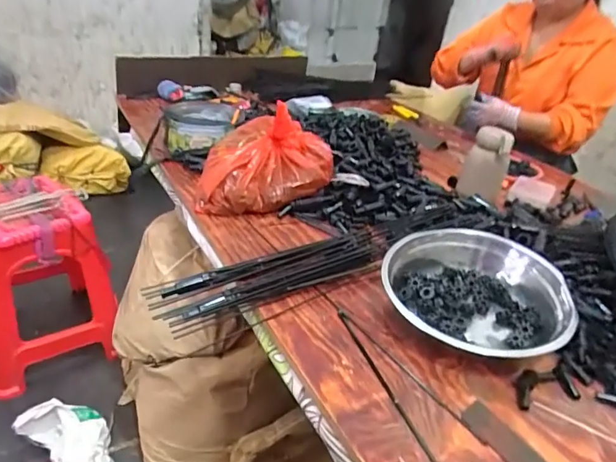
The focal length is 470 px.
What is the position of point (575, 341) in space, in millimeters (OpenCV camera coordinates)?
(332, 138, 618)

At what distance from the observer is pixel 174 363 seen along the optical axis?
103.2 cm

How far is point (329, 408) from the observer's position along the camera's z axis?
1.627 ft

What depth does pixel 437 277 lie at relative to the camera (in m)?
0.678

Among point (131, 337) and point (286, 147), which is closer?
point (286, 147)

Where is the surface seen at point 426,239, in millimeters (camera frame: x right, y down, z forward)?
(169, 12, 695)

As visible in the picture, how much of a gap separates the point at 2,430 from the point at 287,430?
31.88 inches

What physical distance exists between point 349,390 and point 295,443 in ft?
2.203

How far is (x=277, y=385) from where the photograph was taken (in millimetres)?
1041

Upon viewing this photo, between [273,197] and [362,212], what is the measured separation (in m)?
0.163

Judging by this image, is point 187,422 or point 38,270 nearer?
point 187,422

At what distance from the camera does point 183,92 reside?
4.697ft

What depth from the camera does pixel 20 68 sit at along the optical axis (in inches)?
94.10

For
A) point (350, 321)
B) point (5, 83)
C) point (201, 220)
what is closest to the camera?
point (350, 321)

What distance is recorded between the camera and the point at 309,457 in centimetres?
117.9

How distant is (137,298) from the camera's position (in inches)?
46.05

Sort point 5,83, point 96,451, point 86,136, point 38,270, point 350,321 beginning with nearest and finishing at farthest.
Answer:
point 350,321, point 96,451, point 38,270, point 5,83, point 86,136

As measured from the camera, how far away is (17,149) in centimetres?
208.0

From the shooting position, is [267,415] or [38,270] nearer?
[267,415]

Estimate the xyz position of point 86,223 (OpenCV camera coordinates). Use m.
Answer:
(-0.619, -0.022, 1.265)

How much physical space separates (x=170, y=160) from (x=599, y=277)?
0.811 m

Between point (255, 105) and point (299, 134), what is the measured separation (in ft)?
1.644

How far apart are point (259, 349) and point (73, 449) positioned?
55.8 centimetres
